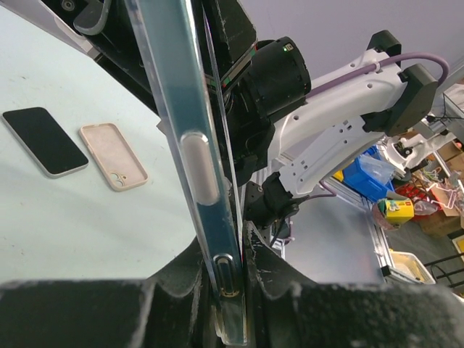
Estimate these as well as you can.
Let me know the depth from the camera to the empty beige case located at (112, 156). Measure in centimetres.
54.3
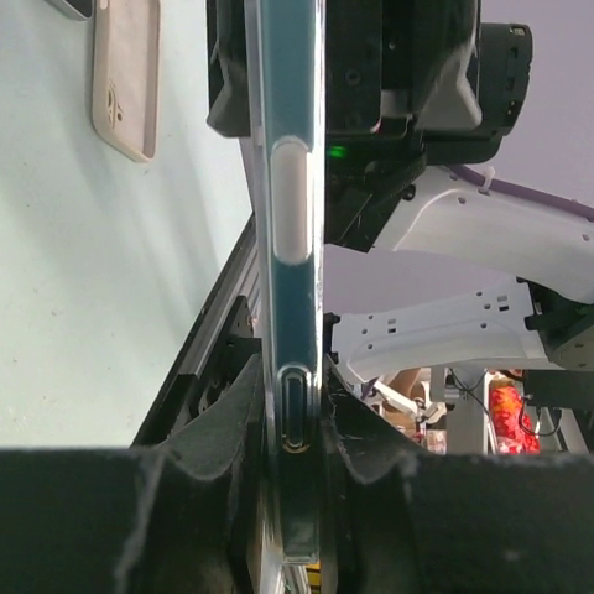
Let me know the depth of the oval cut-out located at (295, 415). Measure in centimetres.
9.9
